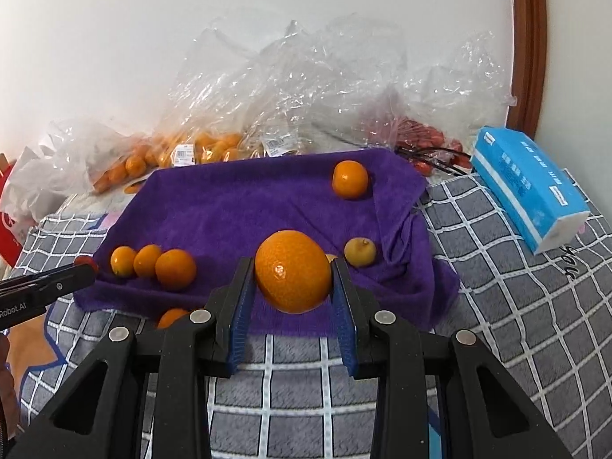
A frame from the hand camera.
<question>Tell me how wide the orange at (293,275) is. A rough figure will do.</question>
<answer>Around 0.03 meters.</answer>
<question>Figure out whether the orange at (293,275) or the purple towel is nearer the camera.</question>
<answer>The orange.</answer>
